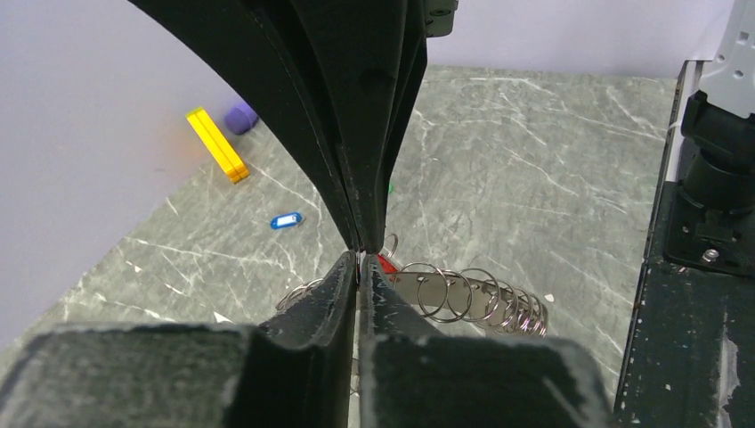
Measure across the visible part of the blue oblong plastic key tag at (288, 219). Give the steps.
Physical size ≈ 4.8 cm
Endpoints: (271, 224), (302, 216)
Size in the image = √((302 - 271)² + (224 - 216)²) = 32 px
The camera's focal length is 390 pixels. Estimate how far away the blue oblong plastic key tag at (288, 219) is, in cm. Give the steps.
Distance from the camera = focal length × physical size / size in the image = 390 × 4.8 / 32 = 58.5 cm
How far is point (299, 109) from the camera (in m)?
0.10
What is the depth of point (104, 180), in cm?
59.2
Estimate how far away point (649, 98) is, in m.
0.56
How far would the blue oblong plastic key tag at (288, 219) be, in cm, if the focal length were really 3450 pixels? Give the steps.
Distance from the camera = focal length × physical size / size in the image = 3450 × 4.8 / 32 = 517.5 cm
